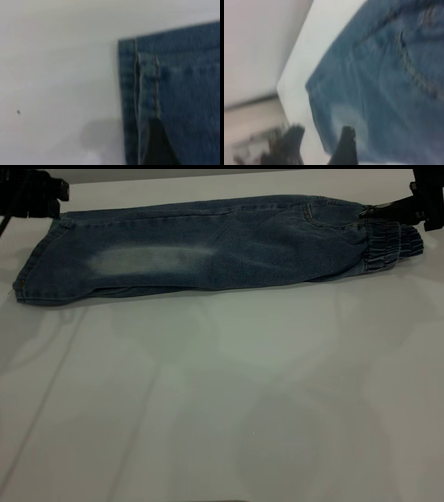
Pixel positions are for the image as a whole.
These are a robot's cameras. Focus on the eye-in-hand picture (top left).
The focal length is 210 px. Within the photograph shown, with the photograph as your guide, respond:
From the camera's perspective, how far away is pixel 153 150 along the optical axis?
0.09 metres

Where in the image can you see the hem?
[129, 86]

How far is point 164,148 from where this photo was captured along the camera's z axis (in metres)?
0.09
